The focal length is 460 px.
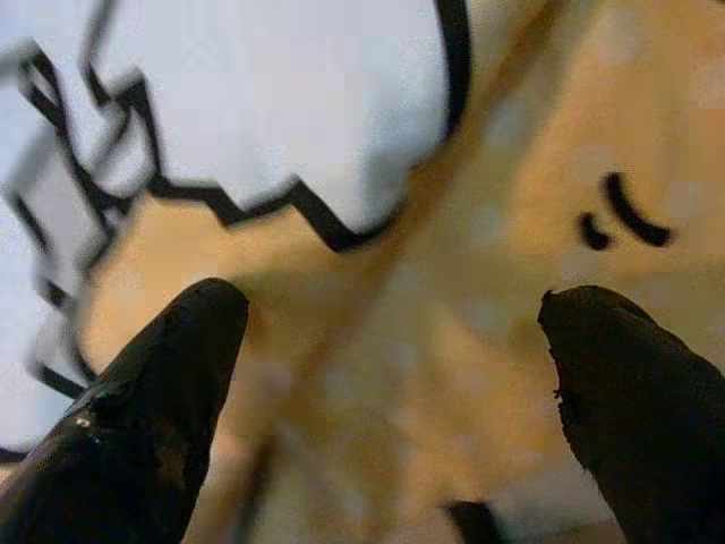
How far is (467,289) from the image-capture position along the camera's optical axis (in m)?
0.114

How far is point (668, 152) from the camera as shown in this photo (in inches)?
3.73

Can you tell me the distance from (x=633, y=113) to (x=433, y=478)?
0.122 meters

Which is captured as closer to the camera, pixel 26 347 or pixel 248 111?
pixel 248 111

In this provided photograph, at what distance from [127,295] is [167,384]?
0.064 meters

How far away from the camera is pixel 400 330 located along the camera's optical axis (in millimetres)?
122

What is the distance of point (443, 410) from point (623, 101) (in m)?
0.092

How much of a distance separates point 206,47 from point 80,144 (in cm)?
5.0

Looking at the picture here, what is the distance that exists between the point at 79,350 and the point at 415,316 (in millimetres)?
94

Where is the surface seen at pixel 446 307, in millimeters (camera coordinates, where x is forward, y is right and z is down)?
(118, 21, 10)

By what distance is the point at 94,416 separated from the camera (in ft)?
0.197

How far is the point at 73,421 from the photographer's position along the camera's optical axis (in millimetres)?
60

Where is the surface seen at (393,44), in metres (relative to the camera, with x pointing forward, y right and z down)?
(0.088, 0.006, -0.043)

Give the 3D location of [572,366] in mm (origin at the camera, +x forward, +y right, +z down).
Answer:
(91, 41, 19)

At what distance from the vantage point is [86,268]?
0.127 metres

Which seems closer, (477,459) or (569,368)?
(569,368)

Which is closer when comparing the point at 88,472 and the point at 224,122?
the point at 88,472

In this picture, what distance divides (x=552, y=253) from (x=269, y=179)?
0.220 ft

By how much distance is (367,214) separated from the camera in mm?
101

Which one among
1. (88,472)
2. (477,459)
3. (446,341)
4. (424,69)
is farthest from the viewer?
(477,459)

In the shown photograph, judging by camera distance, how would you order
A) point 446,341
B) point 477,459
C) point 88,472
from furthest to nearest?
point 477,459
point 446,341
point 88,472

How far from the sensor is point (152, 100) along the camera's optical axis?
0.109m

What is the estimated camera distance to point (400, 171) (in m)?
0.097
